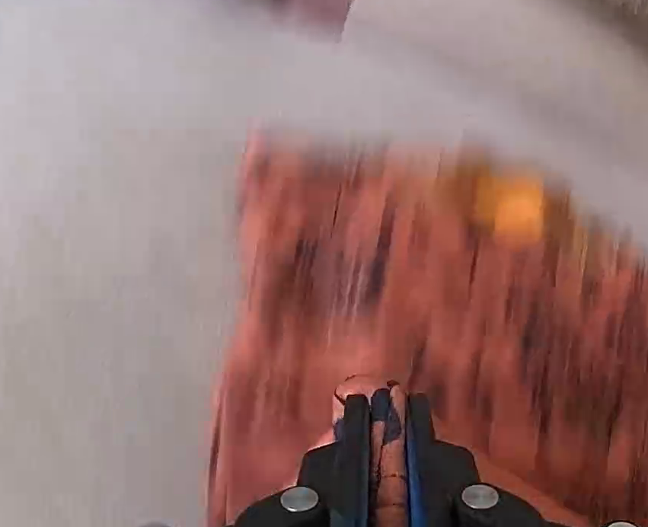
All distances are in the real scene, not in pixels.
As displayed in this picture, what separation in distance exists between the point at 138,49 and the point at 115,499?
0.372 metres

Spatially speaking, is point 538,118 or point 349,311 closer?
point 349,311

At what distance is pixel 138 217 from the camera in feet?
1.005

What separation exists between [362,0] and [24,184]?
40.1cm

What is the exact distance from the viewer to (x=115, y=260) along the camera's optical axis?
0.932ft

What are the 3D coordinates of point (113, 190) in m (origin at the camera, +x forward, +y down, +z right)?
(0.309, -0.052, -0.151)

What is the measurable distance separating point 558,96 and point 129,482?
0.655m

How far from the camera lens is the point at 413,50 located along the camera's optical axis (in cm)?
51.7

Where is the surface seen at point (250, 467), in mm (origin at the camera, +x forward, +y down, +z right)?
(199, 93, -35)

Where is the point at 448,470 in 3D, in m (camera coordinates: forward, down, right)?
(0.084, 0.041, 0.024)

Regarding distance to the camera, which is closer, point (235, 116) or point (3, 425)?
point (3, 425)

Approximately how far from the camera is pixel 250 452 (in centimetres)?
20.1

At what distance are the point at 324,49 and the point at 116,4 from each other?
242 millimetres

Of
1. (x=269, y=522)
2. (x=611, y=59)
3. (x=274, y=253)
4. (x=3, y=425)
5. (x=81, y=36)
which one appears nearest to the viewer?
(x=269, y=522)

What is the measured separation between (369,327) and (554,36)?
1.633ft

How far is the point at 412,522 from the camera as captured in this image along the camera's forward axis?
0.074m

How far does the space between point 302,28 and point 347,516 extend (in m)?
0.545

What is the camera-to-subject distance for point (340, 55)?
1.664ft

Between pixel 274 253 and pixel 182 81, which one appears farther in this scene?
pixel 182 81

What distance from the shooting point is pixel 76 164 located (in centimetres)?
30.5

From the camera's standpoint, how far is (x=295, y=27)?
50.9cm

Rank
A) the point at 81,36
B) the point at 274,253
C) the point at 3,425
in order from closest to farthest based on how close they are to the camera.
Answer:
1. the point at 3,425
2. the point at 274,253
3. the point at 81,36

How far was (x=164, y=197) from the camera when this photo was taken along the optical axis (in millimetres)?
321
